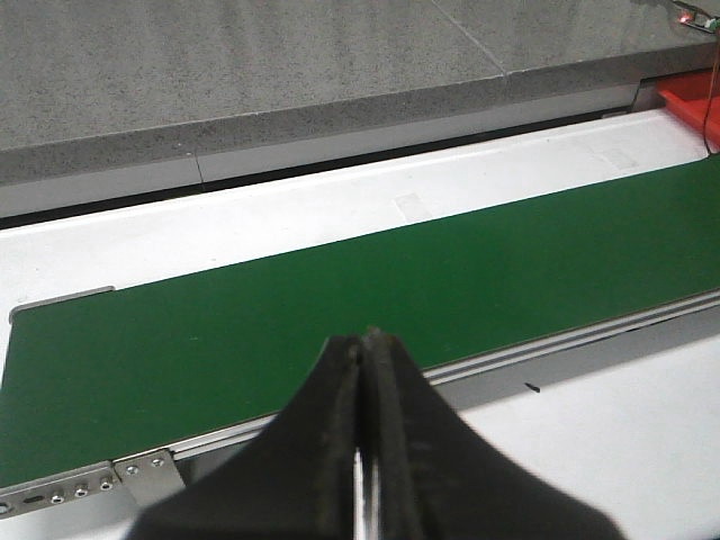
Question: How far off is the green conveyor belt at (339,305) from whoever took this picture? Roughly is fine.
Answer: Looks like 0.44 m.

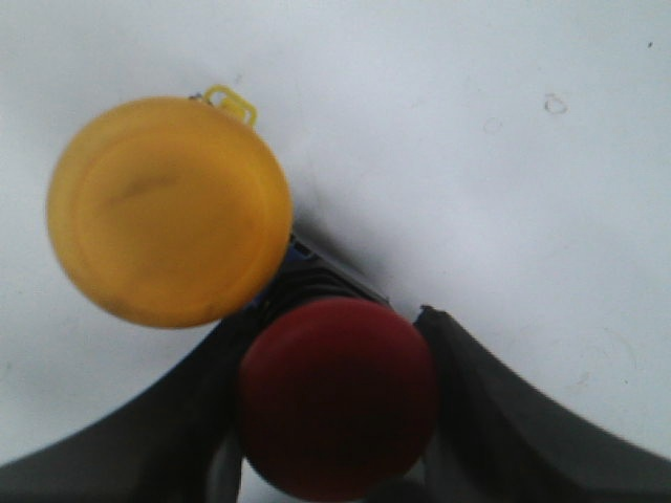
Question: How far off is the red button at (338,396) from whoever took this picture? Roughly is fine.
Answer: Looks like 0.09 m.

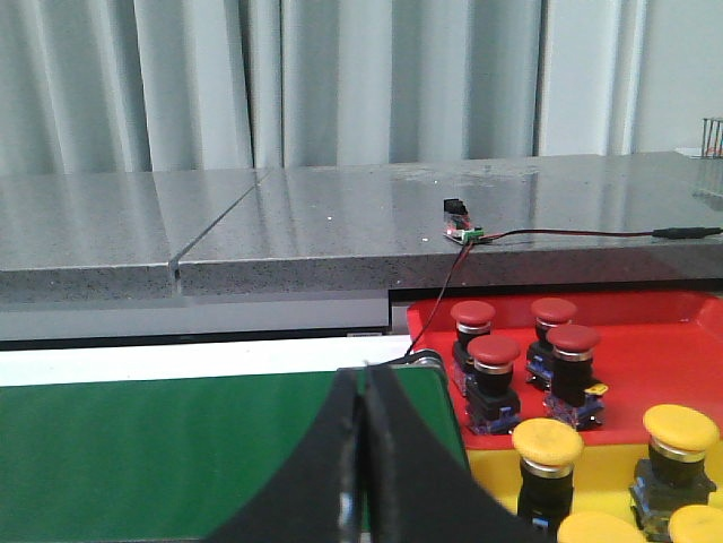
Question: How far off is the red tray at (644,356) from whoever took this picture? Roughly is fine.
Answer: Looks like 0.54 m.

